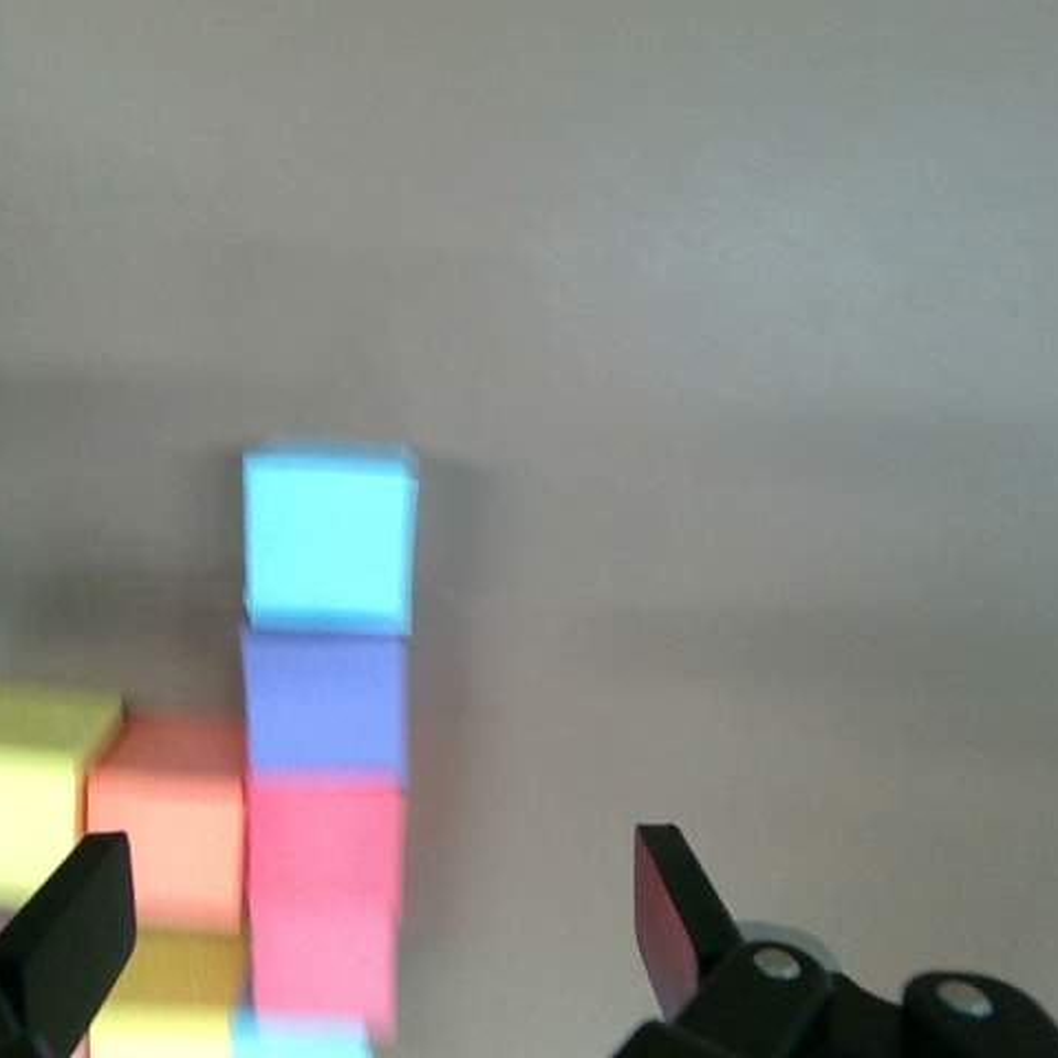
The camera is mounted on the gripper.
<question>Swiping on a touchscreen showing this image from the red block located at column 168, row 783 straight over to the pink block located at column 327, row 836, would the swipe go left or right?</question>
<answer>Right.</answer>
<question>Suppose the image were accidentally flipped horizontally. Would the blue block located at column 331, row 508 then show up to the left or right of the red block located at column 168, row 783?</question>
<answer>Left.</answer>
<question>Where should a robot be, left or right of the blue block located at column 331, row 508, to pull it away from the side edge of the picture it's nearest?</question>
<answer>Right.</answer>
